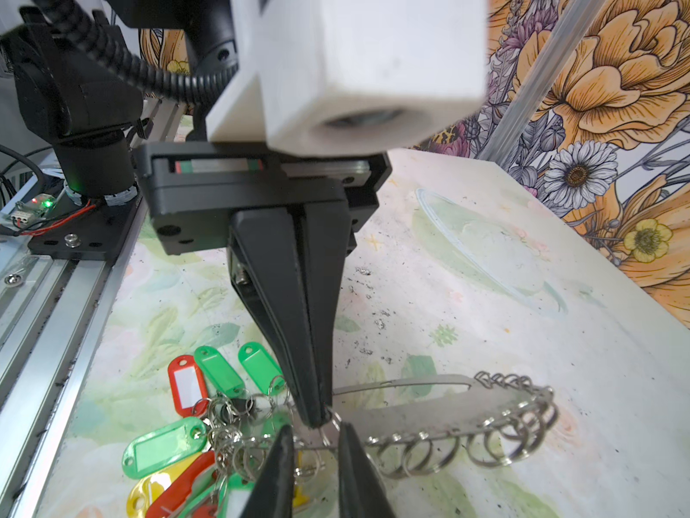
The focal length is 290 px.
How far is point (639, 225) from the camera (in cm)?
48.7
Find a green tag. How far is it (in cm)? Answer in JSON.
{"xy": [167, 445], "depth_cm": 17.4}
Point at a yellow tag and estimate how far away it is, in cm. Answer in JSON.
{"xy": [152, 484], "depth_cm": 16.6}
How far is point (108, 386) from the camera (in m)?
0.206
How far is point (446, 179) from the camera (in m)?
0.581
